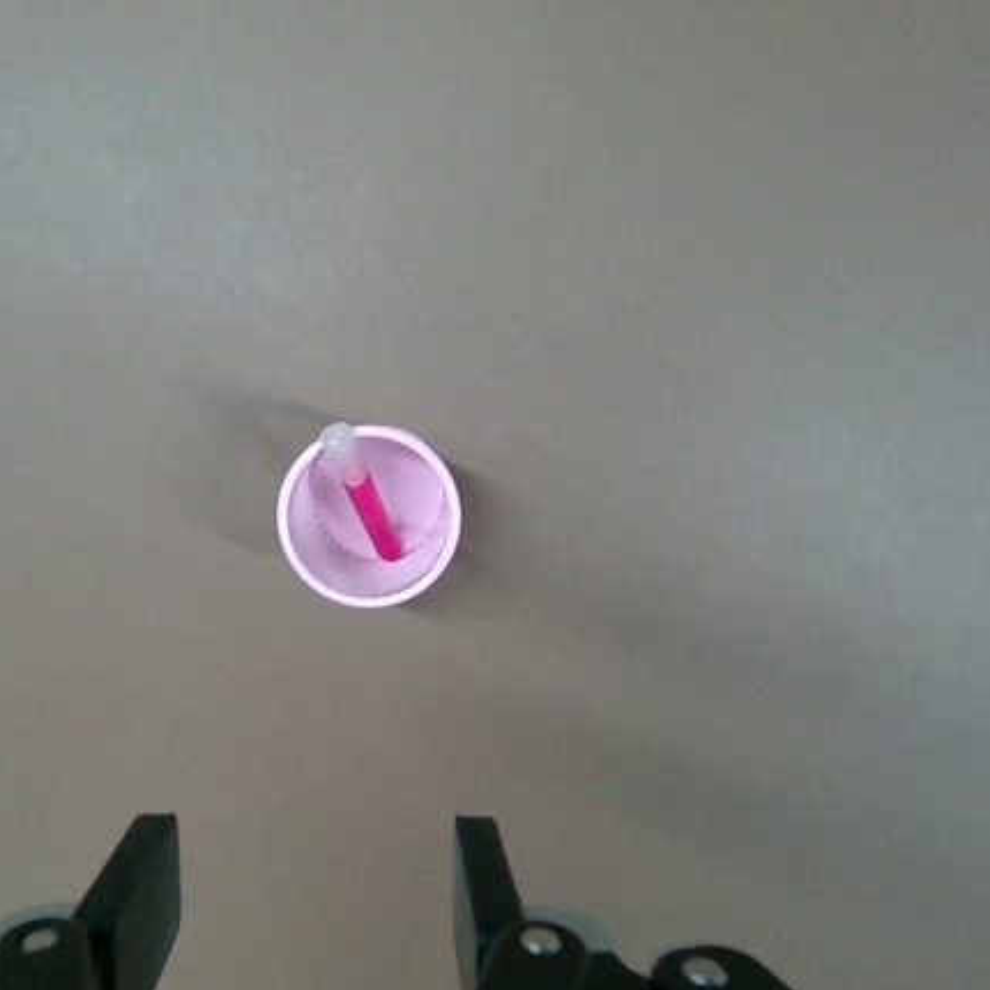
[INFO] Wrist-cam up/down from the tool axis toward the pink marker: up
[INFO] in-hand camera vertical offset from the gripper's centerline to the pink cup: 0.05 m up
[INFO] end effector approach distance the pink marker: 0.26 m
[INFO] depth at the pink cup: 0.53 m
